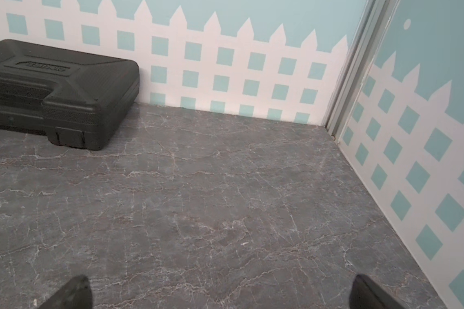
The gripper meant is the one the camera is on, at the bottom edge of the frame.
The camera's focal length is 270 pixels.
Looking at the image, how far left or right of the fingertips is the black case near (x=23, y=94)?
26.7 cm left
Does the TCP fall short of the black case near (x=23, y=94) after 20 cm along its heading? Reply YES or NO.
YES
